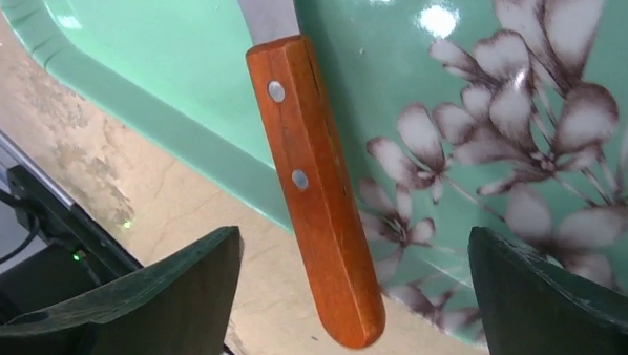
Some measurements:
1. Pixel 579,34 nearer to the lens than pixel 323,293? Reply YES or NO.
YES
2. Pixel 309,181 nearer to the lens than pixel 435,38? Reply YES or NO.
NO
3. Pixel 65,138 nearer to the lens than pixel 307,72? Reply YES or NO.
NO
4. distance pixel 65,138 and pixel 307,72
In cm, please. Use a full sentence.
The actual distance between pixel 65,138 and pixel 307,72 is close to 25.1cm.
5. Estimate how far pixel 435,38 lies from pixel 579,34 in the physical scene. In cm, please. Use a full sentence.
Measured point to point, pixel 579,34 and pixel 435,38 are 3.9cm apart.
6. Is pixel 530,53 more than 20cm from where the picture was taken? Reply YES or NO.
NO
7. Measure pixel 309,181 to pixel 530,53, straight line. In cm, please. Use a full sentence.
Between pixel 309,181 and pixel 530,53, the distance is 7.8cm.
